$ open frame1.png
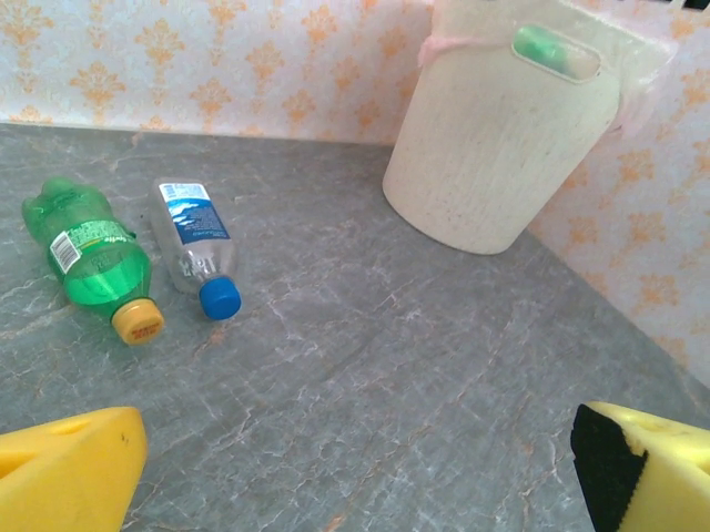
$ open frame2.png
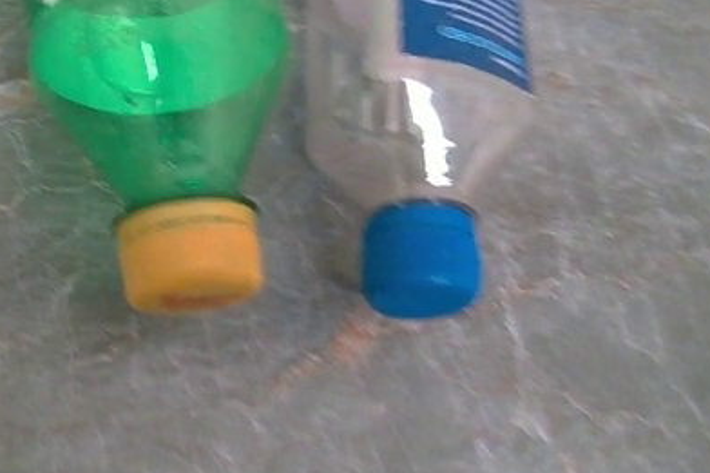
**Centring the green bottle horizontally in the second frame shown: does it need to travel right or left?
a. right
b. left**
a

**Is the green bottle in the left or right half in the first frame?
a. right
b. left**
b

